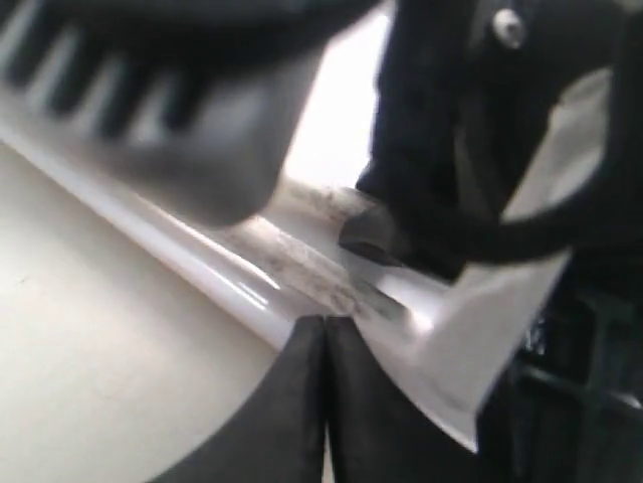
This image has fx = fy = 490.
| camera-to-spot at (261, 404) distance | 7.8cm |
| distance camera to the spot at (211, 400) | 14.1cm |
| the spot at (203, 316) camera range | 15.3cm |
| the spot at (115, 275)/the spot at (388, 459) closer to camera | the spot at (388, 459) |
